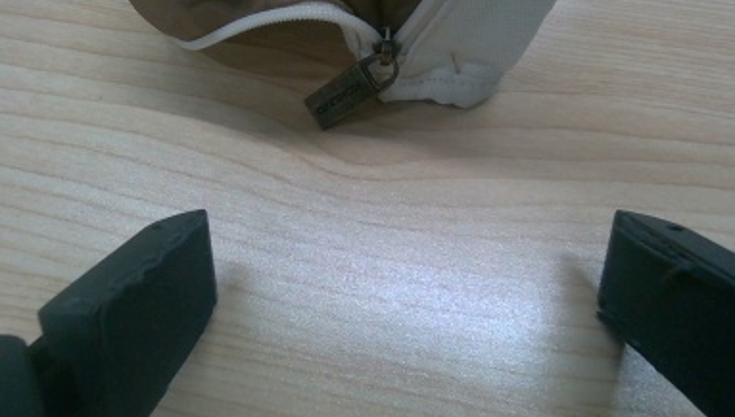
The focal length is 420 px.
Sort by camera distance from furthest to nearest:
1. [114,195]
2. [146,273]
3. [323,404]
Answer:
1. [114,195]
2. [323,404]
3. [146,273]

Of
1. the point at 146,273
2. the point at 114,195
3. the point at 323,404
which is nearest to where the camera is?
the point at 146,273

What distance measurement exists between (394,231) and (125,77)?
0.098 meters

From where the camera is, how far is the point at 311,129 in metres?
0.121

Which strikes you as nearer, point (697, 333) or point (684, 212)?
point (697, 333)

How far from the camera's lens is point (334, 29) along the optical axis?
137mm

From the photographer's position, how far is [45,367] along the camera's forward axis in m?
0.053

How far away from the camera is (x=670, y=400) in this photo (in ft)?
0.295

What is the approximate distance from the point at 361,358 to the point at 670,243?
0.064 meters

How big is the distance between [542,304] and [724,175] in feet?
0.219

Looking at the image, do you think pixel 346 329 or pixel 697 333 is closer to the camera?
pixel 697 333

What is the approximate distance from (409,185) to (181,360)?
0.221 feet

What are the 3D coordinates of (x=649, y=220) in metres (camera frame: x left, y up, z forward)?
(-0.054, -0.002, 0.079)

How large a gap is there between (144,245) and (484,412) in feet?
0.247

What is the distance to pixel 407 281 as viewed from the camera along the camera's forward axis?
101 millimetres

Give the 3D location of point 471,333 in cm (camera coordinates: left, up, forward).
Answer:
(-2.4, -2.9, 9.6)

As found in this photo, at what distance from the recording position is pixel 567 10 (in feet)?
0.463

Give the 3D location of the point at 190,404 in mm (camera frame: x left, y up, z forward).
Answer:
(38, -42, 90)

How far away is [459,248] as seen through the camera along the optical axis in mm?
105

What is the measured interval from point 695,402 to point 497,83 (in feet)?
0.304

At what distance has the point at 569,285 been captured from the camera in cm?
10.1

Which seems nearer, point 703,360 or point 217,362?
point 703,360

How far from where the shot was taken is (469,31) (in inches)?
3.84
